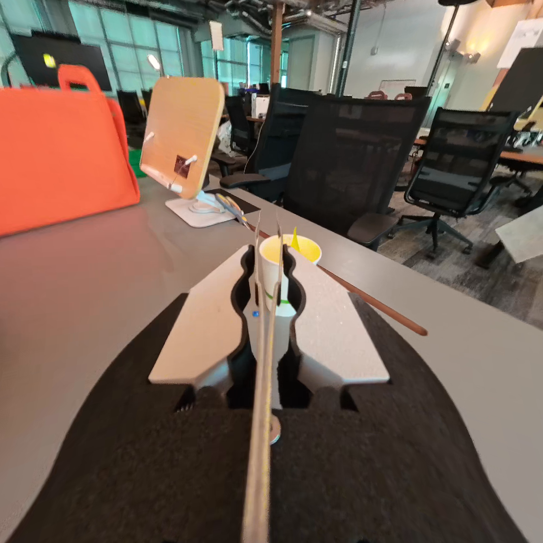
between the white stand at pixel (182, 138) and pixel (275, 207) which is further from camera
Pixel (275, 207)
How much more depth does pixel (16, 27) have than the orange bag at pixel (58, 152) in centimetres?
436.9 cm
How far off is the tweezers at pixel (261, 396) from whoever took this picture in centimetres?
5.4 cm
